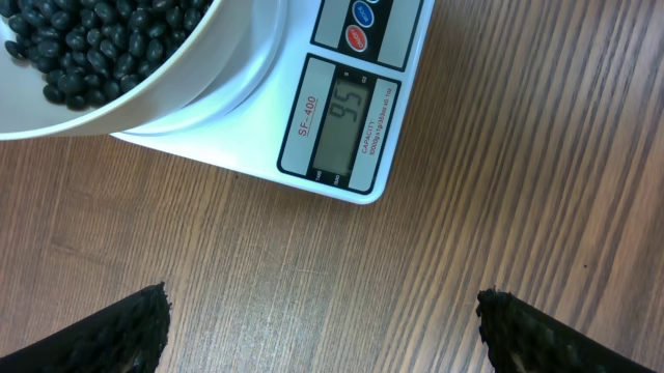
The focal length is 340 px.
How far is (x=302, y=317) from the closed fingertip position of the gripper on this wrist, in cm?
12.4

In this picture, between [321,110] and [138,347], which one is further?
[321,110]

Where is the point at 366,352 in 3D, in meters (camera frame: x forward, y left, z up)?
(0.208, -0.021, -0.102)

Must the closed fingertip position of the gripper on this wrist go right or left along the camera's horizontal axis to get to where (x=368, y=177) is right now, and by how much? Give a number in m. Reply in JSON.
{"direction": "right", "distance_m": 0.021}

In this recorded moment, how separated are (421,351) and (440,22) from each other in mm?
204

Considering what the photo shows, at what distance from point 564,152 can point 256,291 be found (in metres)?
0.208

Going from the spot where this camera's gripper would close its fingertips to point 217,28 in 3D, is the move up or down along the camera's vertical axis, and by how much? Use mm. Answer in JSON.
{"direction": "up", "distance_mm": 88}

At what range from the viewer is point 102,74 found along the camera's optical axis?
6.39 inches

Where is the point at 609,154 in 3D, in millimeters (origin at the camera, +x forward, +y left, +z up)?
(204, -169, 20)

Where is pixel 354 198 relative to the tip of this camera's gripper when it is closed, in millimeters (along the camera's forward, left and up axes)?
(95, -13, 28)

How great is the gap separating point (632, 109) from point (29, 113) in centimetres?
32.4

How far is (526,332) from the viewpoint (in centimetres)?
7.8

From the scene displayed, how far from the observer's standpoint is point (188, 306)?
0.210 m

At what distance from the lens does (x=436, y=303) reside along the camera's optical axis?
0.207 m

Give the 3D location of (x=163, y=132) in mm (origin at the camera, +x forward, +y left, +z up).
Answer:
(176, 89, 29)

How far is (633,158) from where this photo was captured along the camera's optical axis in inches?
8.00

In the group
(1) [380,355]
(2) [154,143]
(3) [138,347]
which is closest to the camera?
(3) [138,347]

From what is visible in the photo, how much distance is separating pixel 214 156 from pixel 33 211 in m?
0.131

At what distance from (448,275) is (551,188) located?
0.082m

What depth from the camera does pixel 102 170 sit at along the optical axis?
0.691 ft

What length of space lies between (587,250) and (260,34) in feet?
0.747

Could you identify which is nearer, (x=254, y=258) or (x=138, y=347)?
(x=138, y=347)

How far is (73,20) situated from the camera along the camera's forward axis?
0.158m

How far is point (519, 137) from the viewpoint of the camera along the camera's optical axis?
0.205 m

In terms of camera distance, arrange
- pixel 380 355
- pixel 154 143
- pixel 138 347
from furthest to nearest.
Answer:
1. pixel 380 355
2. pixel 154 143
3. pixel 138 347

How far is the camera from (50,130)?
0.338 feet
